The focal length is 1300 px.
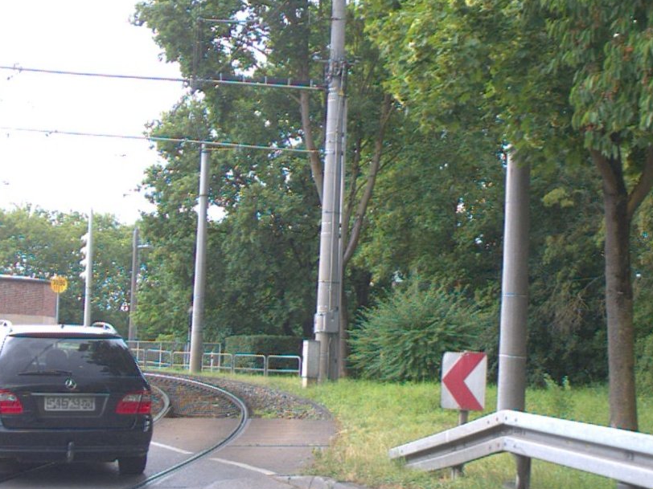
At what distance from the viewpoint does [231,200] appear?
58.6 meters

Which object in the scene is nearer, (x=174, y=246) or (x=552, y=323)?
(x=552, y=323)

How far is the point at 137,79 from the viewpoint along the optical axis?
32014 millimetres

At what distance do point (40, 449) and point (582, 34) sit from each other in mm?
5756

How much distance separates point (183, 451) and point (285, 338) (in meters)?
35.1

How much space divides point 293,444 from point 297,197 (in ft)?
105

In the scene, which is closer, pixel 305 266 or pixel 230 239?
pixel 230 239

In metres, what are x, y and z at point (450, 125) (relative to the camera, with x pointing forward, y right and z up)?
(16.92, 1.61, 1.47)

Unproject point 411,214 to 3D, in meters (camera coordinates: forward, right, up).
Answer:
(41.57, 2.71, 0.90)

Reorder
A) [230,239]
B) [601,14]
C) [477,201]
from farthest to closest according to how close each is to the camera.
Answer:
1. [230,239]
2. [477,201]
3. [601,14]

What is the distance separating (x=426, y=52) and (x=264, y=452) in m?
5.69

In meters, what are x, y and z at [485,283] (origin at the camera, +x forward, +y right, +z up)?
(40.76, 4.98, -1.18)

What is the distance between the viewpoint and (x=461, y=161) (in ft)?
125

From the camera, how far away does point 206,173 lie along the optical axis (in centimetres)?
4440

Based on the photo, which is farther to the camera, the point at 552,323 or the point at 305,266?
the point at 305,266

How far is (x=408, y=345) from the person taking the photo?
100 feet

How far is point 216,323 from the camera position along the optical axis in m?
52.2

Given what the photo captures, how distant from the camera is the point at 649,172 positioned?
1581cm

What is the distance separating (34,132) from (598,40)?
23.0m

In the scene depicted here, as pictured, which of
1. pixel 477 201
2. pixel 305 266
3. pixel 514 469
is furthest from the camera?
pixel 305 266

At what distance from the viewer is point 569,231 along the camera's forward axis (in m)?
38.9

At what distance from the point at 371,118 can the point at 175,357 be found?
15610 millimetres

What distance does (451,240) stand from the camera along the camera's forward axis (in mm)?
42974
